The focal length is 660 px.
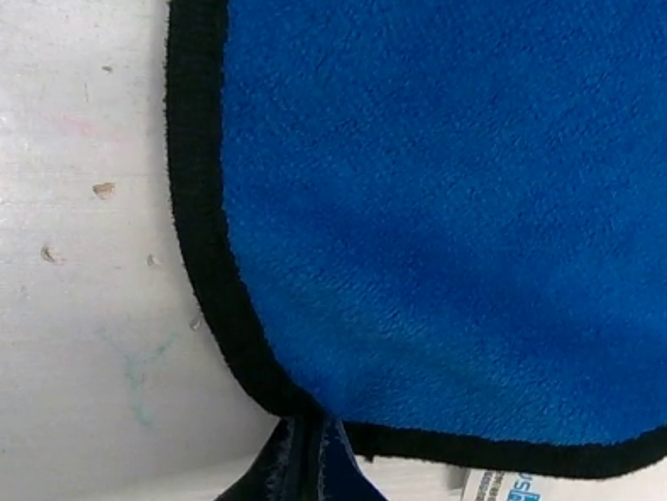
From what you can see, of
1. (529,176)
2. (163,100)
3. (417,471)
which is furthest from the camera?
(417,471)

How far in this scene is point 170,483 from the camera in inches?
5.65

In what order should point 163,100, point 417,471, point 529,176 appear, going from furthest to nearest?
1. point 417,471
2. point 529,176
3. point 163,100

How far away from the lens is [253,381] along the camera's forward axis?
0.449 ft

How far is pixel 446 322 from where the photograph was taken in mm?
139

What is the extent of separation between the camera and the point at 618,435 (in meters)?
0.17

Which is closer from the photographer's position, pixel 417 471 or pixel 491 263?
pixel 491 263

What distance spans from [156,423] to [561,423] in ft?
0.31

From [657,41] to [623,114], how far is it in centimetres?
1.4

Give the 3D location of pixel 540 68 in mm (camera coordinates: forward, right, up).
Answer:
(127, 39, 34)

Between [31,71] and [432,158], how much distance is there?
7.0cm

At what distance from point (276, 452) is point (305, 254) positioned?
1.46 inches

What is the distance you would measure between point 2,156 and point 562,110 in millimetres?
102

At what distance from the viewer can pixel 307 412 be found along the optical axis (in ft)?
0.47

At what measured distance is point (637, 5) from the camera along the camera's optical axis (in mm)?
127

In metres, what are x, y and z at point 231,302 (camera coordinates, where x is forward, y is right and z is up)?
(0.128, -0.020, -0.010)

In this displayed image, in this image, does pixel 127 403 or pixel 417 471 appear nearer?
pixel 127 403

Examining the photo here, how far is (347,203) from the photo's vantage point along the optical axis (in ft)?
0.41

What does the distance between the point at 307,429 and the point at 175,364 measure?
0.03m

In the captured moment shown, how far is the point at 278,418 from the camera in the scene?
14.5cm

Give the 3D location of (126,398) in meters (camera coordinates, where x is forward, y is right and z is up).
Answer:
(0.133, -0.042, -0.030)

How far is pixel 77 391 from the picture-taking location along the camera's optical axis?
0.13 m
